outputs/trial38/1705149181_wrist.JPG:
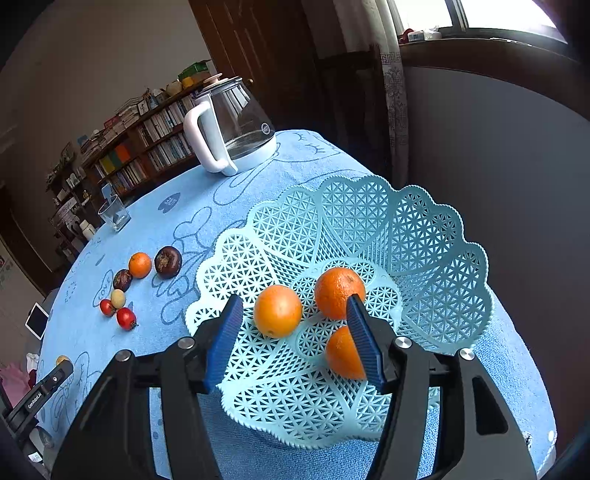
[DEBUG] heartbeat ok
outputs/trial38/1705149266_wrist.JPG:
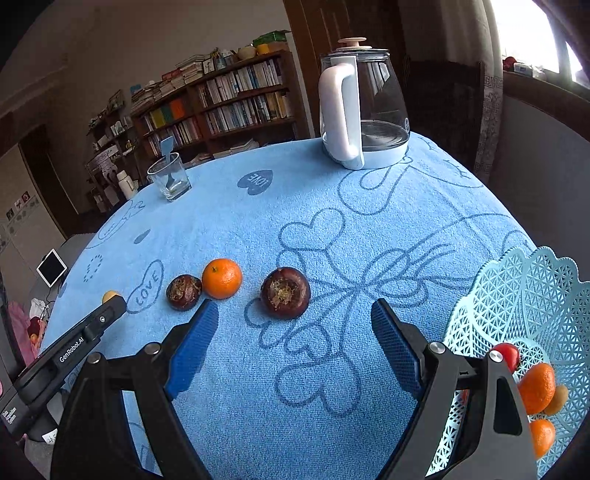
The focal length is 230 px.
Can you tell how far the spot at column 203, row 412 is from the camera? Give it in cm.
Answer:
13.2 cm
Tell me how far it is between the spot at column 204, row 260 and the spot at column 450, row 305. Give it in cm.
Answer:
26.0 cm
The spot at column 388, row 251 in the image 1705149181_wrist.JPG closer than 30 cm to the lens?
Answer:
yep
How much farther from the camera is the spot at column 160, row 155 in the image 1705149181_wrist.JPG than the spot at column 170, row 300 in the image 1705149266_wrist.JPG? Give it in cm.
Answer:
144.2 cm
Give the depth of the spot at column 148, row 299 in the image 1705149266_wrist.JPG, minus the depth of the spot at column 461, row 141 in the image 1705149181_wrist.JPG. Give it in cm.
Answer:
-32.8 cm
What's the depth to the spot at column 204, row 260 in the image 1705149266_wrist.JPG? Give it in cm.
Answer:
25.4 cm
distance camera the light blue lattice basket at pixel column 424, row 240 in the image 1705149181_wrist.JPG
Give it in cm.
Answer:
16.7 cm
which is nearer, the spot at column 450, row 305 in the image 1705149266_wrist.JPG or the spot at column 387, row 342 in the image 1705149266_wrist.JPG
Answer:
the spot at column 387, row 342 in the image 1705149266_wrist.JPG
